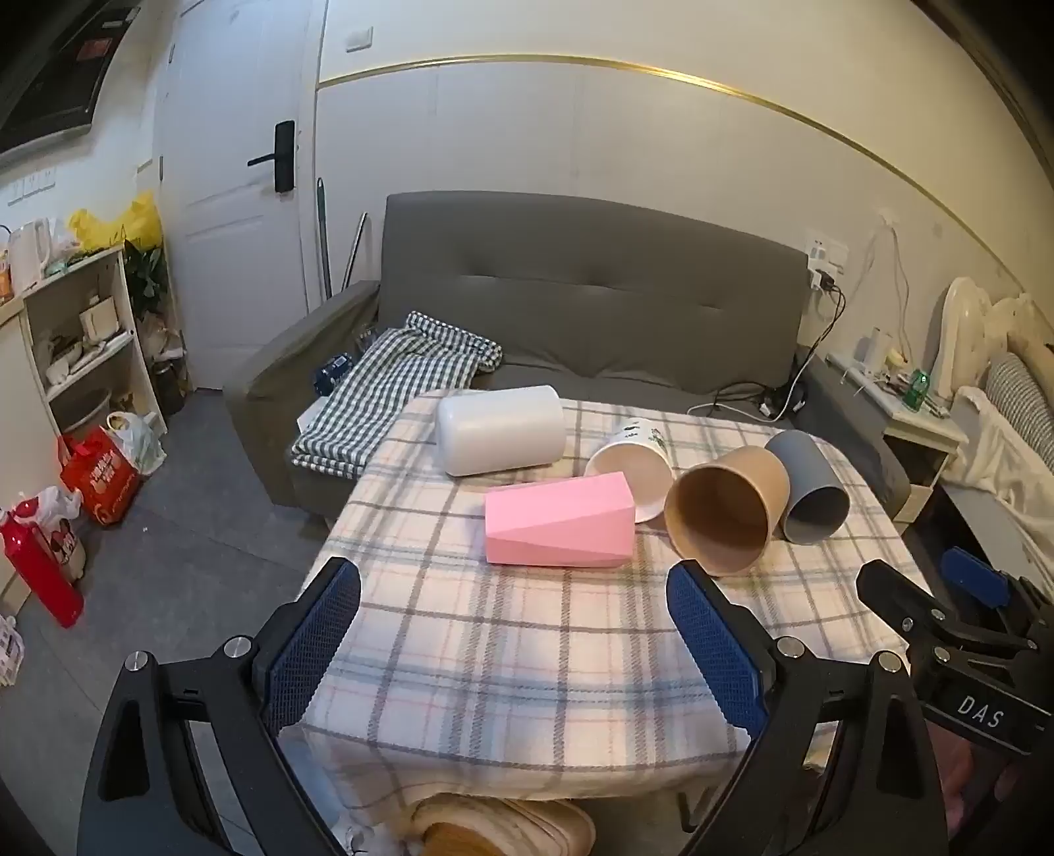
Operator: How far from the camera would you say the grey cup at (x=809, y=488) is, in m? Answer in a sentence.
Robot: From the lens, the grey cup at (x=809, y=488) is about 0.273 metres away.
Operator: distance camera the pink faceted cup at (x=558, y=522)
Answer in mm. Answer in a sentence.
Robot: The z-distance from the camera to the pink faceted cup at (x=558, y=522) is 249 millimetres.
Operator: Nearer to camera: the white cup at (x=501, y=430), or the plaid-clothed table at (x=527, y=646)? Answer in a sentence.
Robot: Comparing the white cup at (x=501, y=430) and the plaid-clothed table at (x=527, y=646), the smaller distance from the camera belongs to the plaid-clothed table.
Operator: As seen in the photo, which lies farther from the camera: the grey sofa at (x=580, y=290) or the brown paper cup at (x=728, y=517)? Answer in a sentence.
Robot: In this photo, of the grey sofa at (x=580, y=290) and the brown paper cup at (x=728, y=517), the more distant one is the grey sofa.
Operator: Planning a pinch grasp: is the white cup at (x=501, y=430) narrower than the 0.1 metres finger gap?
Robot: yes
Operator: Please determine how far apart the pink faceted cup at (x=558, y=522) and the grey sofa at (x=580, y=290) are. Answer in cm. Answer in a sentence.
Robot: The actual distance between the pink faceted cup at (x=558, y=522) and the grey sofa at (x=580, y=290) is close to 83.0 centimetres.
